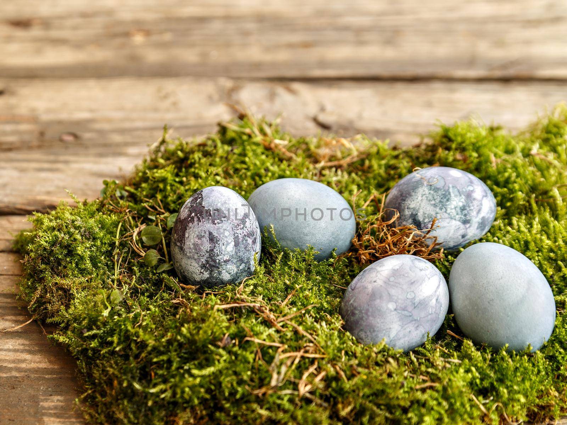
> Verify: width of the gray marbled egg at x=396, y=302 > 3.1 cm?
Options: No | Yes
Yes
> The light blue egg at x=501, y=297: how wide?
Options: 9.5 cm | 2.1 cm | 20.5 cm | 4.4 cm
4.4 cm
